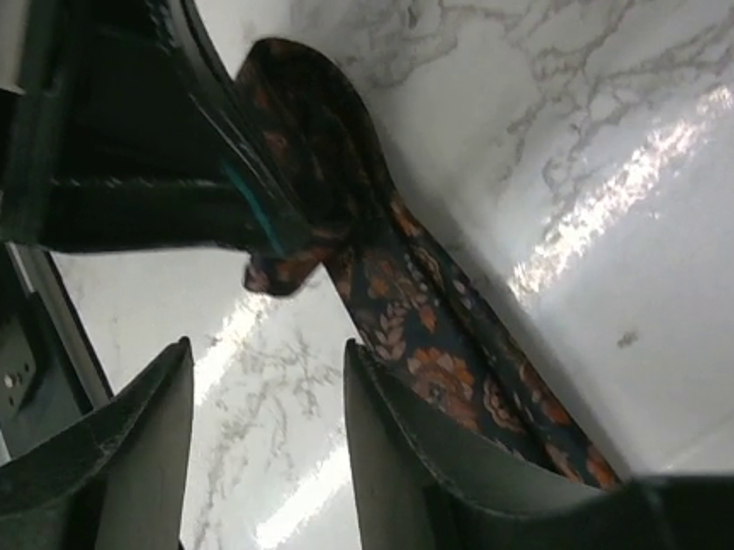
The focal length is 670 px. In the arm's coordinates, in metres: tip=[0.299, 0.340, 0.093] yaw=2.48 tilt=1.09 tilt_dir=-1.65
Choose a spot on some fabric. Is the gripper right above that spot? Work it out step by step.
Fabric: pixel (418, 311)
Going straight down, the gripper lands at: (441, 329)
Offset right in the image ≈ -0.009 m
Offset up in the image ≈ 0.005 m
Image right, in the arm's axes = (cos(yaw), sin(yaw)) = (cos(2.48), sin(2.48)) = (-0.789, 0.614)
Image up, in the arm's axes = (-sin(yaw), cos(yaw)) = (-0.614, -0.789)
Move = offset right × image right + offset up × image up = -0.009 × (-0.789, 0.614) + 0.005 × (-0.614, -0.789) = (0.004, -0.009) m
New position = tip + move = (0.299, 0.340) + (0.004, -0.009) = (0.303, 0.331) m
Distance to move = √(0.004² + (-0.009)²) = 0.010 m
Lined up (within 0.02 m)? 0.010 < 0.02, so yes
